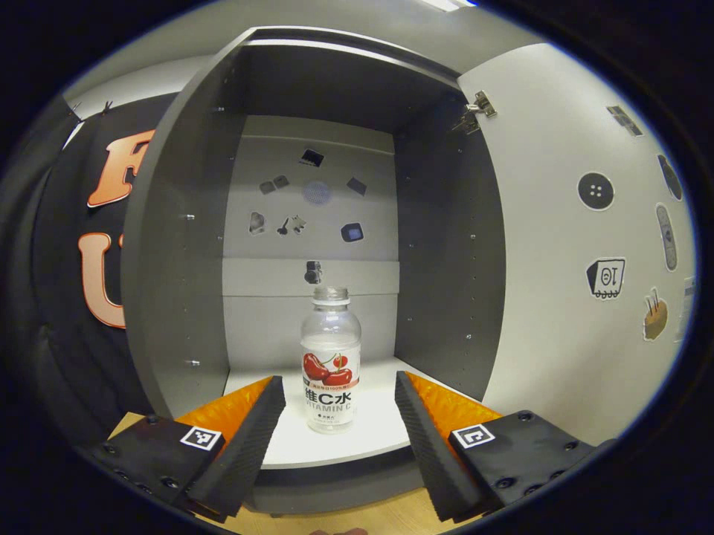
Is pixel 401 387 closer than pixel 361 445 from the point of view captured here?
Yes

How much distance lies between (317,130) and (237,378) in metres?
0.608

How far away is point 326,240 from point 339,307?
24.8cm

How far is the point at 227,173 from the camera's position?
0.348 metres

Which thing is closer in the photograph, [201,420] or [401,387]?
[201,420]

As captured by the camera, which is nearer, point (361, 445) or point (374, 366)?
point (361, 445)

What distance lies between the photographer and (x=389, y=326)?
527 mm

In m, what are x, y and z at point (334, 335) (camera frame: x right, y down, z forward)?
(-0.022, 0.077, 0.230)

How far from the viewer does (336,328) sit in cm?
23.6

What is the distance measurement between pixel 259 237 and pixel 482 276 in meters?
0.383

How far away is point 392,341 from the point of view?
1.748 feet

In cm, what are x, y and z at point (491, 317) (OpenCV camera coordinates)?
(18.7, 7.7, 29.0)

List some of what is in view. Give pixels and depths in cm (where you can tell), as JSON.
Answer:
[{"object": "white shelf", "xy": [376, 430], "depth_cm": 24.0}, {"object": "grey cabinet", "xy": [183, 245]}, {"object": "clear bottle", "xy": [330, 364]}]

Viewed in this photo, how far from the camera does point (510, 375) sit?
0.237 metres

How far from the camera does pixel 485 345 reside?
0.293 meters

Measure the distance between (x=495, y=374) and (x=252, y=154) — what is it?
606 millimetres

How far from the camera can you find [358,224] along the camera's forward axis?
500mm

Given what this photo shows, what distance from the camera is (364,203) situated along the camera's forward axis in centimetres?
50.5
